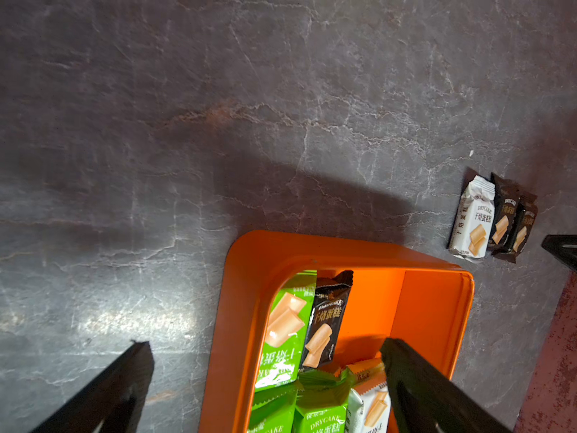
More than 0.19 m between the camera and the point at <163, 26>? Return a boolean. False
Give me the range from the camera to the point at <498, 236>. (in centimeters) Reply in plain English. The range from the camera to the point at <498, 236> is 31.4 cm.
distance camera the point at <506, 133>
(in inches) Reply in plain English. The point at <506, 133> has a depth from the camera of 12.2 in.
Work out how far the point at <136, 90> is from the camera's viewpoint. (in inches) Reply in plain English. In this image, the depth of the point at <136, 90> is roughly 4.6 in.
